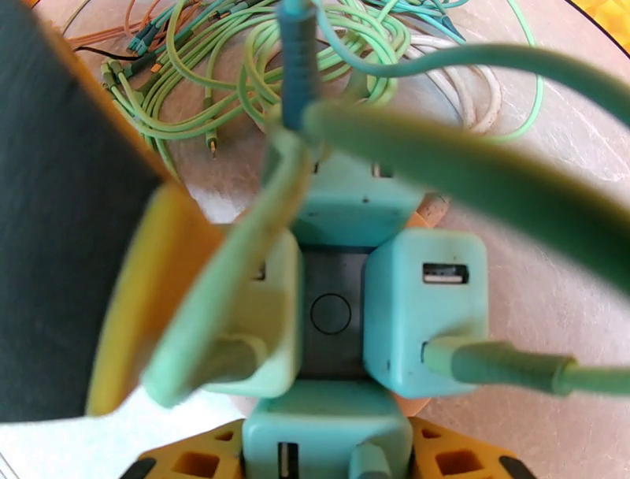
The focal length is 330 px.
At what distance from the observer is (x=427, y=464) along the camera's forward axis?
6.3 centimetres

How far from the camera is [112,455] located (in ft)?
0.383

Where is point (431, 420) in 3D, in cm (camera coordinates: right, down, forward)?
(4.7, 7.4, 13.2)

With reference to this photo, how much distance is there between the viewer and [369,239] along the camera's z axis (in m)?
0.095

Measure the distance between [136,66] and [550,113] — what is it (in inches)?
9.76

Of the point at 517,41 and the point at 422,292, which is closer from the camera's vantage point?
the point at 422,292

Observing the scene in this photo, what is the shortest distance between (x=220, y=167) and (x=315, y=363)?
0.091 meters

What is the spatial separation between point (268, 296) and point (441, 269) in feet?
0.132

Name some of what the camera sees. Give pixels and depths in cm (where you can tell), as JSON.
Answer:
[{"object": "socket", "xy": [330, 314], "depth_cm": 10.5}, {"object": "teal plug", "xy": [322, 433], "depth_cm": 6.6}, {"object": "white cable coil", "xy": [472, 94]}]

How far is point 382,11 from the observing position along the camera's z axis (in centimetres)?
14.3

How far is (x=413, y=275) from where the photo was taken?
0.076 metres

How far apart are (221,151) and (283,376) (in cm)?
10.6

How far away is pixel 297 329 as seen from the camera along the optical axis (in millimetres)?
78

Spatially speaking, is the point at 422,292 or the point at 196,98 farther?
the point at 196,98

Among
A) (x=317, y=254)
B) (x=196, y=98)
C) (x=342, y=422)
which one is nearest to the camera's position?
(x=342, y=422)

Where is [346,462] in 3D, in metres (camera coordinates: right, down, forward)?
(0.004, 0.047, 0.065)

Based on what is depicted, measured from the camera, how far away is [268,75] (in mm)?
134

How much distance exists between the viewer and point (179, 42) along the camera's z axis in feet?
0.460
